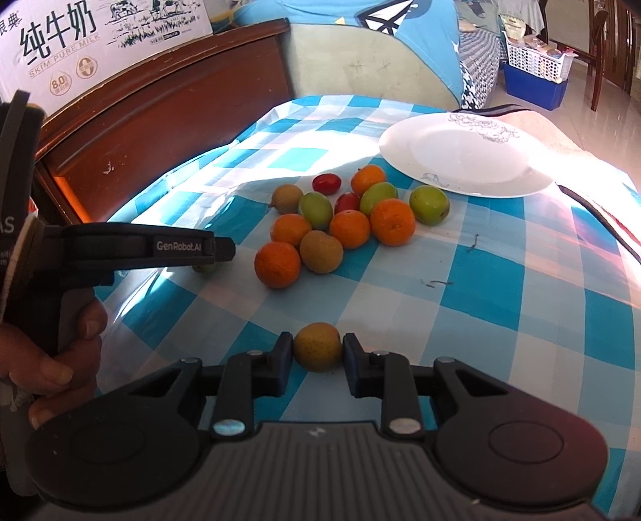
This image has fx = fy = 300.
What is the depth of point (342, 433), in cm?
5.5
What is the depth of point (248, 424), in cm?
5.7
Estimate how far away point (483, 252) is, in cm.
19.7
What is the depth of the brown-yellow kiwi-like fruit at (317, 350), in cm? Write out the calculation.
Actual size ≈ 2.4 cm
Endpoints: (316, 322), (318, 372)
Size in pixels = √((318 - 316)² + (372 - 322)²) = 50 px
Depth = focal length × actual size / size in pixels = 300 × 2.4 / 50 = 14.4 cm
